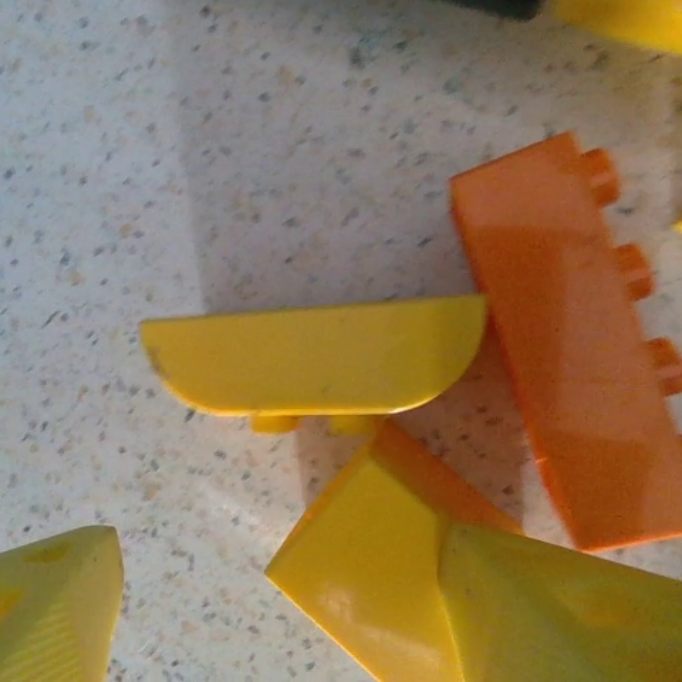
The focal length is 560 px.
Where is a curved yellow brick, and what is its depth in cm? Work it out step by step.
Location: (311, 354)
Edge pixels: (158, 375), (478, 350)
Apparent span = sqrt((478 - 158)^2 + (375 - 350)^2) = 321 px
Real span: about 5.8 cm
Depth = focal length * real span / apparent span = 560 * 5.8 / 321 = 10.1 cm
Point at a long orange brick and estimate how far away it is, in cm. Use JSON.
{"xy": [576, 384], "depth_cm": 8.5}
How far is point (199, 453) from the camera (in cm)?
14.2
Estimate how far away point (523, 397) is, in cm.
8.8
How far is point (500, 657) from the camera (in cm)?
7.1
